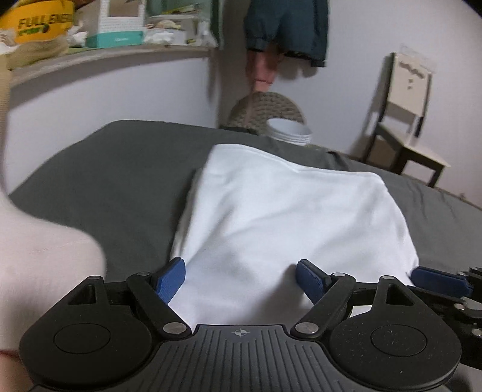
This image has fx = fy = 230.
Is the grey bed @ (114, 168) more in the foreground than the spot at (95, 212)? True or false? false
distance camera the spot at (54, 277)
In metres, please. Answer in a sentence. The image puts the spot at (54, 277) at a depth of 0.136 m.
distance from camera to the spot at (86, 200) (metres)? Answer in a sentence. The distance between the lens and the spot at (86, 200) is 0.243 m.
Determine whether the spot at (62, 286) is positioned at a distance of less than 0.08 m from the camera. True or false? false
Taking 0.3 m as the threshold, is the spot at (96, 230) beyond it from the camera? True or false? false
What is the depth value of the spot at (403, 152) (metres)? Answer in a sentence. The image puts the spot at (403, 152) at a depth of 0.897 m.
What's the distance from my viewpoint to the spot at (99, 315) (metres)? Answer in a sentence. The camera's distance to the spot at (99, 315) comes out to 0.062 m.
